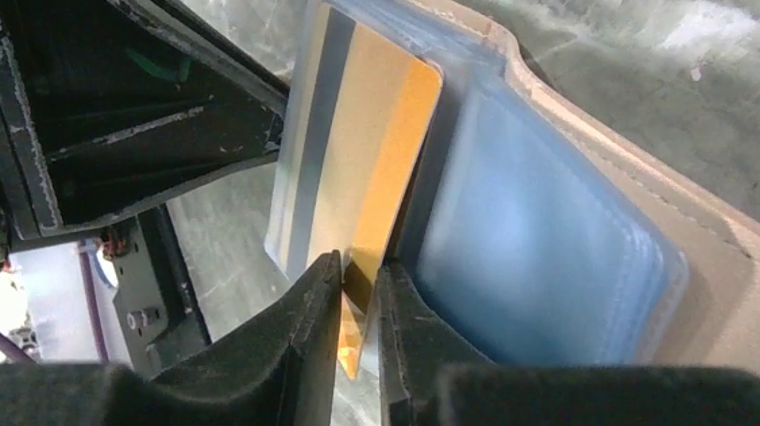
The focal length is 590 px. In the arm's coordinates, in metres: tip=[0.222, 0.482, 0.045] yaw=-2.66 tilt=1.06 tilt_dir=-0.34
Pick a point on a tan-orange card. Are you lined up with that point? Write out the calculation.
Tan-orange card: pixel (363, 128)
Going straight down, the gripper lands at: (431, 249)
Offset right in the image ≈ 0.003 m
Offset up in the image ≈ 0.036 m
Image right, in the arm's axes = (cos(yaw), sin(yaw)) = (cos(-2.66), sin(-2.66)) = (-0.886, -0.463)
Image up, in the arm's axes = (-sin(yaw), cos(yaw)) = (0.463, -0.886)
Move = offset right × image right + offset up × image up = 0.003 × (-0.886, -0.463) + 0.036 × (0.463, -0.886) = (0.014, -0.033) m
Target = tip + move = (0.222, 0.482) + (0.014, -0.033) = (0.236, 0.449) m
Distance to move = √(0.014² + (-0.033)²) = 0.036 m
Lined up (within 0.02 m)? 0.036 ≥ 0.02, so no
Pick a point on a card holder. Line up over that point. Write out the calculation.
Card holder: pixel (740, 279)
Going straight down, the gripper lands at: (431, 249)
Offset right in the image ≈ 0.078 m
Offset up in the image ≈ 0.012 m (measured in the arm's xy plane; from this camera angle, the point appears below the landing spot)
Image right, in the arm's axes = (cos(yaw), sin(yaw)) = (cos(-2.66), sin(-2.66)) = (-0.886, -0.463)
Image up, in the arm's axes = (-sin(yaw), cos(yaw)) = (0.463, -0.886)
Move = offset right × image right + offset up × image up = 0.078 × (-0.886, -0.463) + 0.012 × (0.463, -0.886) = (-0.064, -0.047) m
Target = tip + move = (0.222, 0.482) + (-0.064, -0.047) = (0.158, 0.435) m
Distance to move = √((-0.064)² + (-0.047)²) = 0.079 m
Already lined up (within 0.02 m)? 0.079 ≥ 0.02, so no
